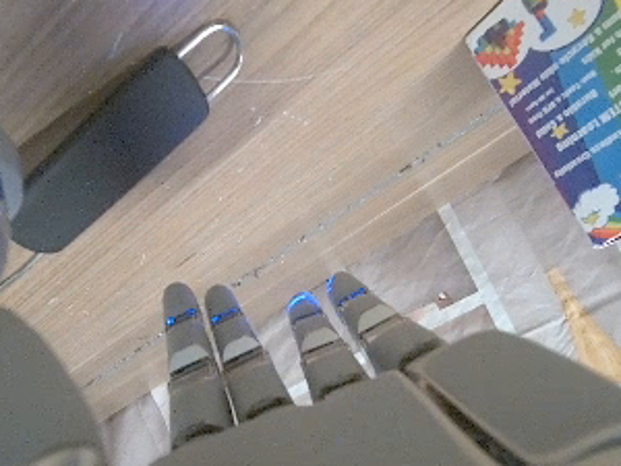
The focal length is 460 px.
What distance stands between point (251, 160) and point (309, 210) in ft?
0.432

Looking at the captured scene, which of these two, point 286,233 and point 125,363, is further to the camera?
point 125,363

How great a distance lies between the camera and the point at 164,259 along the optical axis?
32.8cm

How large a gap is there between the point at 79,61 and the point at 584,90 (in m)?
0.233

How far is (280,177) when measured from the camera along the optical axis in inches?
12.31

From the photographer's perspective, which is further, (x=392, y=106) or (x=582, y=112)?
(x=392, y=106)

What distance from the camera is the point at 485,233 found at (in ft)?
2.199

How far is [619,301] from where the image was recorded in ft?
1.979

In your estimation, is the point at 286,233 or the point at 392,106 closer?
the point at 392,106

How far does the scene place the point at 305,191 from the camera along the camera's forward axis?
0.360 m

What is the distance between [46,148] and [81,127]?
0.96 inches

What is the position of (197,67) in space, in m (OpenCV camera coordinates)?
(-0.045, -0.059, 0.187)

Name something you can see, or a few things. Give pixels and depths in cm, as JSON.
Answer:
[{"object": "handle", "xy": [110, 150], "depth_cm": 17.0}]

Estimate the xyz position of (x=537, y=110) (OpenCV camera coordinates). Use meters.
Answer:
(0.116, -0.056, 0.268)

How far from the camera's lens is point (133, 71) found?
0.558 ft

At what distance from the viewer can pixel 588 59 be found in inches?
9.97

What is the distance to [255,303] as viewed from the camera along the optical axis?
23.88 inches

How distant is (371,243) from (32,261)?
0.486m
